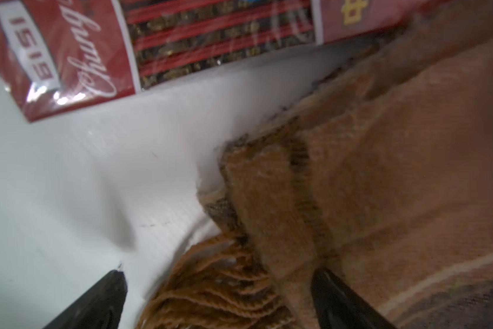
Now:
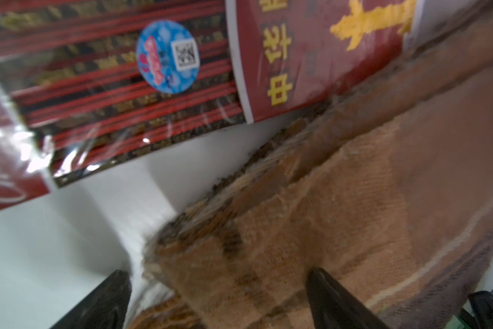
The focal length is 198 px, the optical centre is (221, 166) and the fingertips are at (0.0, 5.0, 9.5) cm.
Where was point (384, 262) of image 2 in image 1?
[462, 227]
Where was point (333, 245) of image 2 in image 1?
[403, 189]
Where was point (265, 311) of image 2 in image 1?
[322, 249]
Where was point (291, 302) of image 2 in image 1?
[349, 247]
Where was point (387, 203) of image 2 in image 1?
[471, 153]
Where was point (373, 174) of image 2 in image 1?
[454, 115]
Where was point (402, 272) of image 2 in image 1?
[484, 244]
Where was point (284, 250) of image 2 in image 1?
[347, 185]
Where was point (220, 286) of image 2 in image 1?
[282, 204]
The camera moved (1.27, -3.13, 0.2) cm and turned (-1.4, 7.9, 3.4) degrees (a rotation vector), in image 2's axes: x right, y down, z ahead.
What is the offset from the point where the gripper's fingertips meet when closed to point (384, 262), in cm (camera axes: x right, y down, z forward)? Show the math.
Match in image 1: (462, 227)
Lens distortion: small
Without the rotation = (462, 227) rotated by (1.4, -7.9, -3.4) degrees = (405, 202)
Shift in y = 202 − 262 = -60 px
Pixels from centre = 202 − 166 = 36 px
Depth = (focal length × move down − pixels from centre × move ahead) / shift = (198 × (-3.13) − 36 × 0.2) / (-60) = (-619.74 − 7.2) / (-60) = -626.94 / (-60) = 10.4 cm
Right of the camera ≈ 8.6 cm
Down from the camera ≈ 4.7 cm
Offset = (right, down, depth) − fingertips = (8.6, 4.7, 10.4) − (0.0, 5.0, 9.5) = (8.6, -0.3, 0.9) cm
Between the fingers? no
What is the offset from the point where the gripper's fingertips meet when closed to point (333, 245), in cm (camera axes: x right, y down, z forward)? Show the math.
Match in image 1: (403, 189)
Lens distortion: small
Without the rotation = (403, 189) rotated by (1.4, -7.9, -3.4) degrees = (359, 173)
Shift in y = 173 − 245 = -72 px
Pixels from centre = 173 − 166 = 7 px
Depth = (focal length × move down − pixels from centre × move ahead) / shift = (198 × (-3.13) − 7 × 0.2) / (-72) = (-619.74 − 1.4) / (-72) = -621.14 / (-72) = 8.6 cm
Right of the camera ≈ 4.9 cm
Down from the camera ≈ 3.2 cm
Offset = (right, down, depth) − fingertips = (4.9, 3.2, 8.6) − (0.0, 5.0, 9.5) = (4.9, -1.8, -0.9) cm
Between the fingers? no
